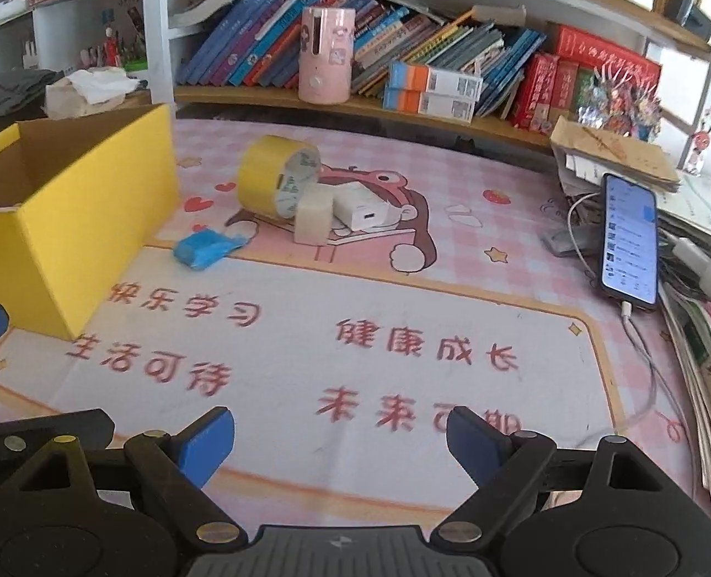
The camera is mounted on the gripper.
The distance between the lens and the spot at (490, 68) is 23.7 in.
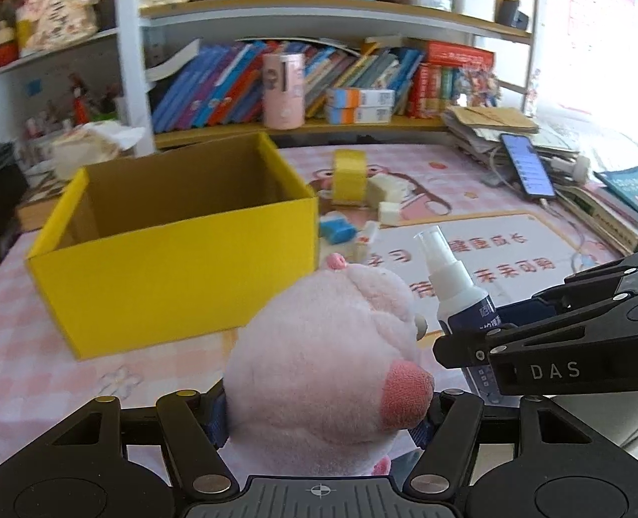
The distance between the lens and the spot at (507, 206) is 22.5 in.
